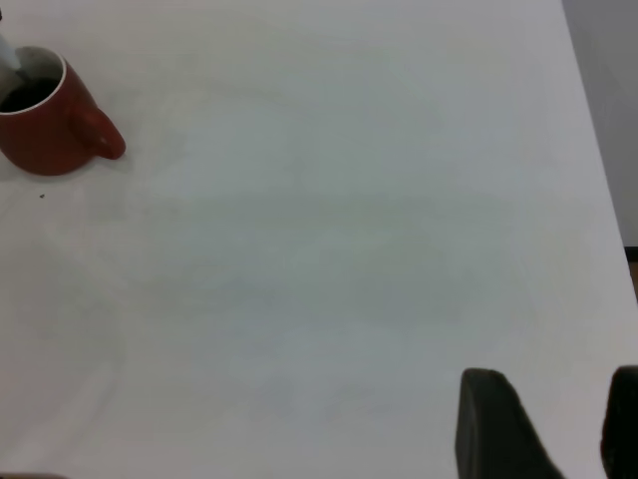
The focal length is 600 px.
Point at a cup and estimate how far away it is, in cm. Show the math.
Position in the image: (45, 124)
Edges: (62, 57), (62, 174)
Size in pixels = 174 - 57 = 117 px
Actual size: about 11.0 cm
Depth = focal length * actual size / size in pixels = 600 * 11.0 / 117 = 56.4 cm
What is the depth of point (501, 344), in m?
0.493
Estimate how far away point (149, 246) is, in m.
0.542
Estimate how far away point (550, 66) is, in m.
0.643
